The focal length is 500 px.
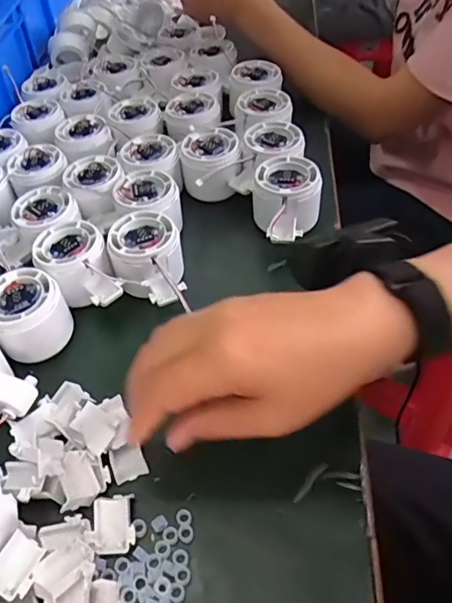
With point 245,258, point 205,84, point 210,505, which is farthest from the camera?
point 205,84

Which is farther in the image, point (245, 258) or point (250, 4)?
point (250, 4)

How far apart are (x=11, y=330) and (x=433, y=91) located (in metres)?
0.48

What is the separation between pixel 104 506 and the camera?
0.30m

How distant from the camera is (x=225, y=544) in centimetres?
29.8

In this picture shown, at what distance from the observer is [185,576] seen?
0.933 feet

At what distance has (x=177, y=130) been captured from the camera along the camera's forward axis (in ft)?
1.70

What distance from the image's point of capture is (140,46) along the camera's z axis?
0.69 metres

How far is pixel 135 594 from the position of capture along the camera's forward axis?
0.28 meters

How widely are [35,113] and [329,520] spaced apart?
496 mm

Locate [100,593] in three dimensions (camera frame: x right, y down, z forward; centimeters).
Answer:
(-6.9, 15.9, 27.7)

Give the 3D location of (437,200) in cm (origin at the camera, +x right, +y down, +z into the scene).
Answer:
(30.2, -14.6, 74.9)

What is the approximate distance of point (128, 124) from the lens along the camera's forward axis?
510mm

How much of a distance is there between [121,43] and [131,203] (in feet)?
1.27

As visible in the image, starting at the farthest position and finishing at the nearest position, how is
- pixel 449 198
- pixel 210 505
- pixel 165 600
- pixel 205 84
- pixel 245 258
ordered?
pixel 449 198 → pixel 205 84 → pixel 245 258 → pixel 210 505 → pixel 165 600

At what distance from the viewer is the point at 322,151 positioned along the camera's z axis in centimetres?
54.9

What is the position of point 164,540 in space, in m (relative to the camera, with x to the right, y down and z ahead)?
(-0.037, 0.138, 0.296)

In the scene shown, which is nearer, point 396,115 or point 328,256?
point 328,256

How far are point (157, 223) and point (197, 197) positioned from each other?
10.3cm

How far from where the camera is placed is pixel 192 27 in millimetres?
682

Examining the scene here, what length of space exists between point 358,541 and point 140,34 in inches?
26.31

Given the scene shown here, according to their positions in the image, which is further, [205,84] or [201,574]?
[205,84]

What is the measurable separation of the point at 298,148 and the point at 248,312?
253mm
